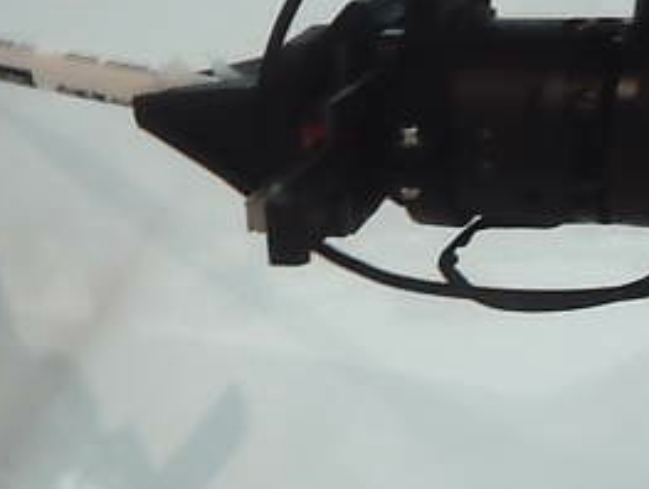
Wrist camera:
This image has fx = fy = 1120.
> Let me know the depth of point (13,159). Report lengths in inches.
About 17.7 in.
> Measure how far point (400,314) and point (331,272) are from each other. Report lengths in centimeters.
roughly 5.1 cm
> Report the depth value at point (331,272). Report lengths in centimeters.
I'd estimate 54.8 cm.
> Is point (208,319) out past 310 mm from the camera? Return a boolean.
True
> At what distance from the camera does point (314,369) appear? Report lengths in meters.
The depth is 0.544 m.
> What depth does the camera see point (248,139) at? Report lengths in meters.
That's 0.338 m.
